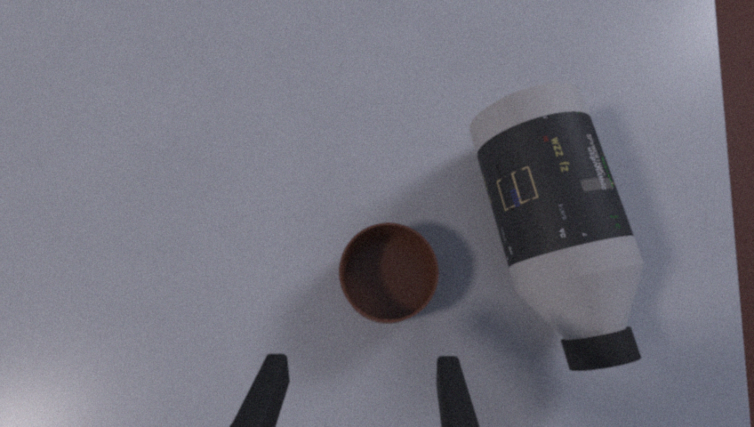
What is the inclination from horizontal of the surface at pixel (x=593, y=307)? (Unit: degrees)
36
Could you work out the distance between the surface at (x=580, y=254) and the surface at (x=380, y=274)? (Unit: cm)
9.6
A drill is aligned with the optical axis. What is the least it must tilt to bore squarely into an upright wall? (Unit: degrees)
75
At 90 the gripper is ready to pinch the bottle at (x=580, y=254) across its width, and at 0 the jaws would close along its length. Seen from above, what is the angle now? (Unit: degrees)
77
